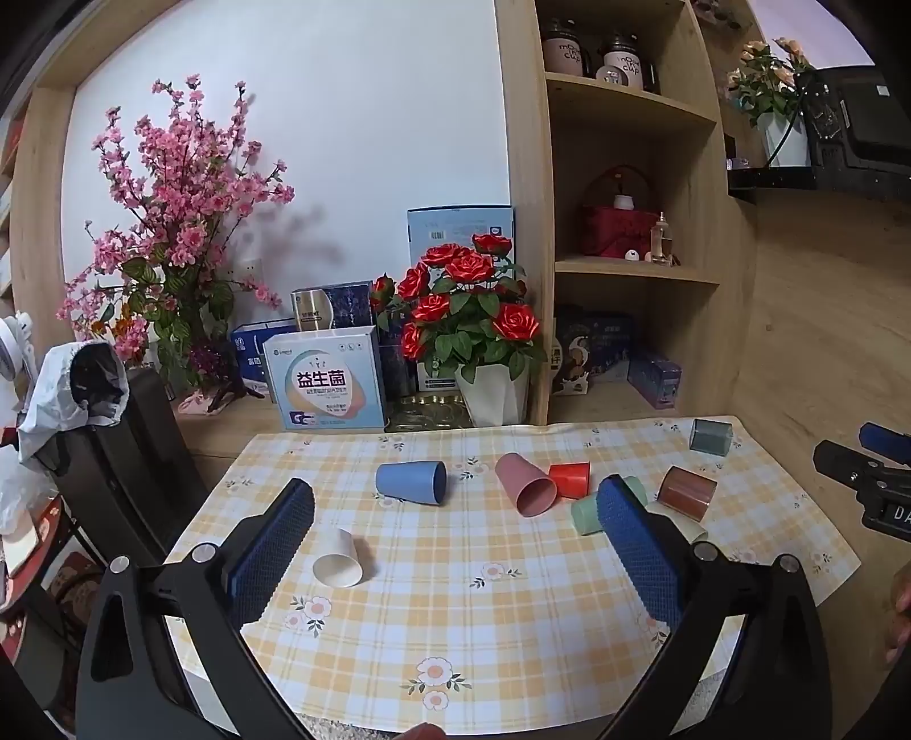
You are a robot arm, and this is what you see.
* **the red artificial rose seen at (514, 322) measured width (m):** 0.082
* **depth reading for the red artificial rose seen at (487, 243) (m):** 0.625
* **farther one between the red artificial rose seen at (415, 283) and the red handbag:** red handbag
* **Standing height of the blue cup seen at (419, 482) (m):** 0.072
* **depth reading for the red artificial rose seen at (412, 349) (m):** 0.669
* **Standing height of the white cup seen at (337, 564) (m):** 0.062
